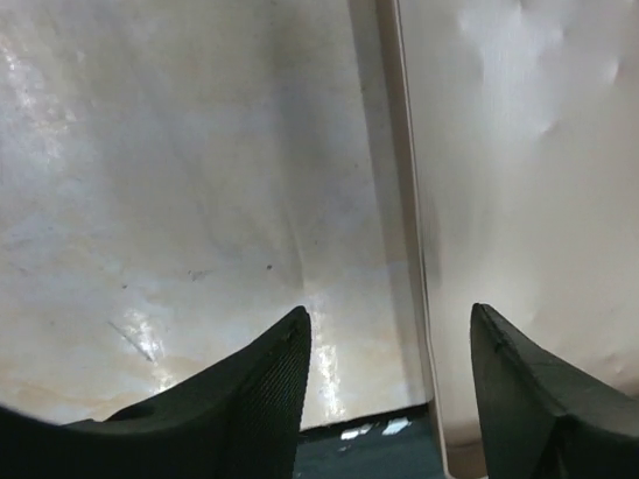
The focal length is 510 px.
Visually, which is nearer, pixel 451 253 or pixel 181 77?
pixel 181 77

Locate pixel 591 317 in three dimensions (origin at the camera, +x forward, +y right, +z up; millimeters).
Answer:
(177, 103, -29)

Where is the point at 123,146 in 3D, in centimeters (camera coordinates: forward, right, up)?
(12.9, -4.6, 2.2)

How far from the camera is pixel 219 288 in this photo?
15.4 cm

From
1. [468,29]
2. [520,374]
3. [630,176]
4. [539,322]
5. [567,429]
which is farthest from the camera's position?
[539,322]

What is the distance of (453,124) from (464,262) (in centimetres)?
4.7

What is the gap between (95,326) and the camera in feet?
0.51

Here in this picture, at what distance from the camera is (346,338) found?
0.17 m

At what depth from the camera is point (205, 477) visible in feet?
0.21

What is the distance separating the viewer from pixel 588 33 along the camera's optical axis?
0.12m

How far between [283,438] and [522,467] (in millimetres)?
48

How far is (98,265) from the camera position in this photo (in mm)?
146

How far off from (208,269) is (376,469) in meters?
0.12

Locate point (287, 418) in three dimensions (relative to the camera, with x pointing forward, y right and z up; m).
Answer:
(0.108, -0.007, -0.038)

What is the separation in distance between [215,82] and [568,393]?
0.10m

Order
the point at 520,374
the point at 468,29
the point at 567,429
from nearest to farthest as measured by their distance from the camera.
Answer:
the point at 567,429, the point at 520,374, the point at 468,29

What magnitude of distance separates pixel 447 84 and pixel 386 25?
0.02 m

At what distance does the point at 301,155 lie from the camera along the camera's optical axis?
134mm

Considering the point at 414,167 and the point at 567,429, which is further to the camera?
the point at 414,167

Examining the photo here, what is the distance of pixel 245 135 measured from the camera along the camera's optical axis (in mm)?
130

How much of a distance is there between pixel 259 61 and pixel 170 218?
48 mm

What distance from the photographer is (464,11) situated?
0.383 feet
